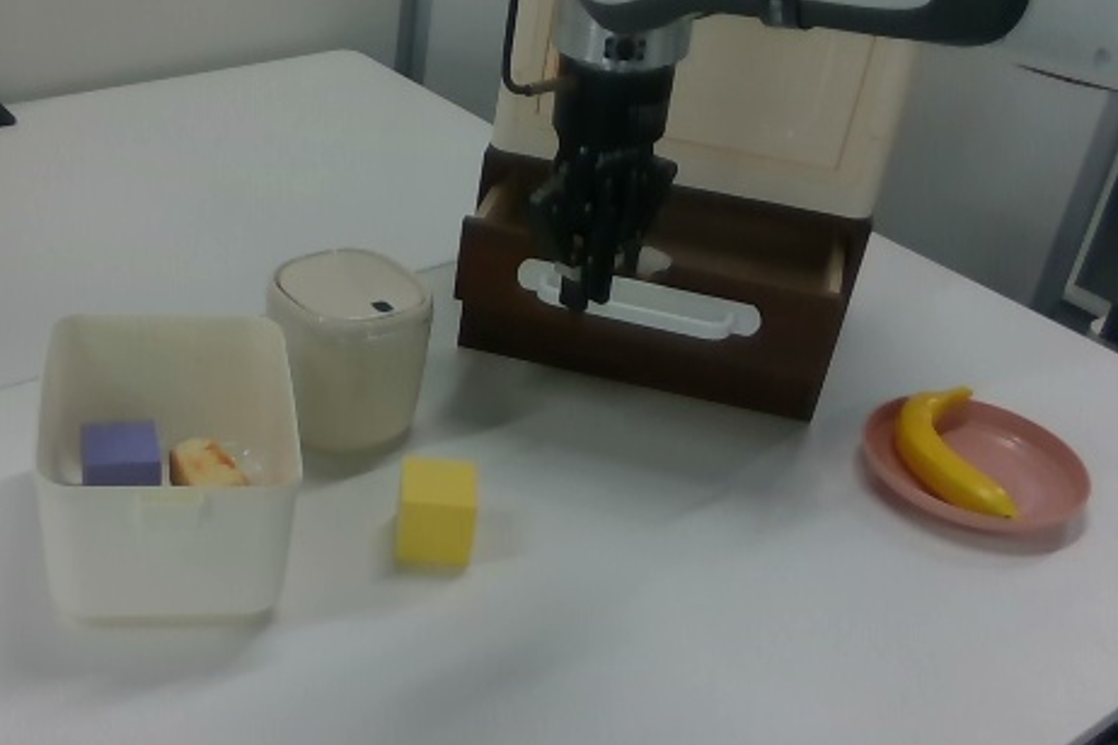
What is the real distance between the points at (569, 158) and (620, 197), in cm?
5.8
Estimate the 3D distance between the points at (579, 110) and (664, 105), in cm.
5.4
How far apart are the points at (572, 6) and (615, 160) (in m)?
0.113
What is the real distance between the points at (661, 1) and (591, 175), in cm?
21.2
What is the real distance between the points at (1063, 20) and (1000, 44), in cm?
2.7
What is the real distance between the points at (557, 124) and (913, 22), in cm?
31.1
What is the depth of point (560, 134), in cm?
95.0
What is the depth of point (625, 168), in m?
0.975
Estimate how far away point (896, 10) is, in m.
0.670
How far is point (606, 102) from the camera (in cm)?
91.9
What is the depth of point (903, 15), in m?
0.669
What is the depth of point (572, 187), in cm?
95.3
